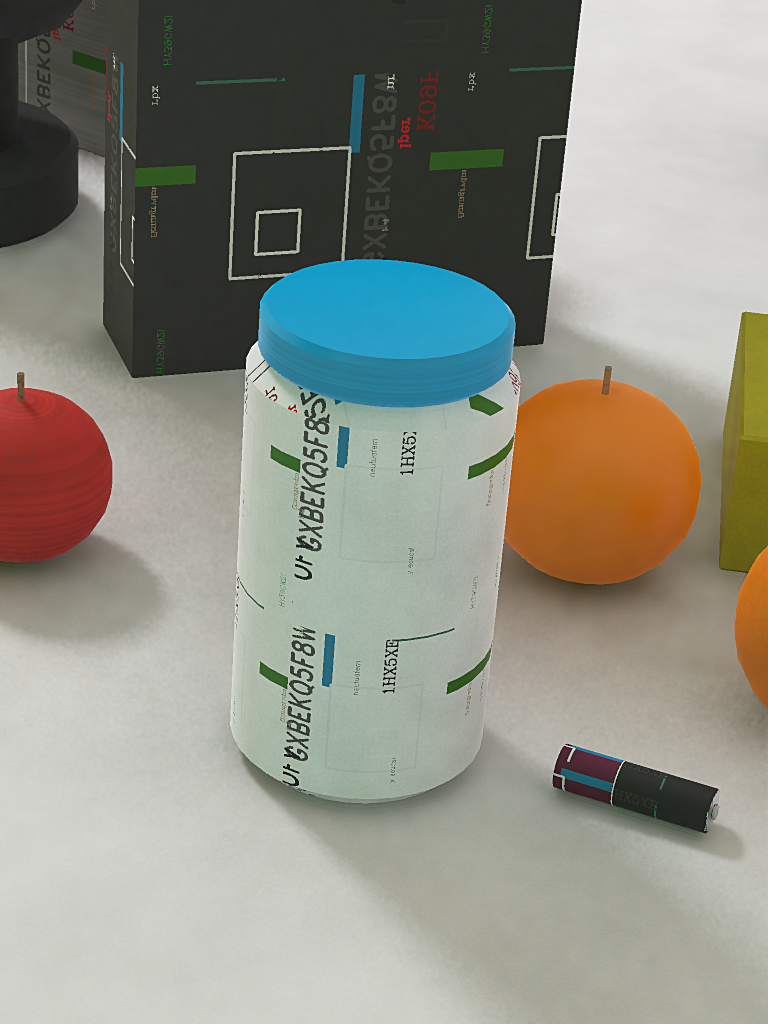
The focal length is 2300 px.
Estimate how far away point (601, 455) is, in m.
0.791
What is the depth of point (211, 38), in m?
0.895
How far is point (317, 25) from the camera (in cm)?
90.7
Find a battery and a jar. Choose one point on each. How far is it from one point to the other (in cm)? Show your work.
Battery: at (636, 788), depth ~ 70.5 cm
Jar: at (371, 526), depth ~ 65.3 cm
Gap in the image plane ~ 11.4 cm
Depth gap = 70.5 - 65.3 = 5.2 cm
Distance = sqrt(gap in the image plane**2 + depth gap**2) = sqrt(11.4**2 + 5.2**2) = 12.5 cm
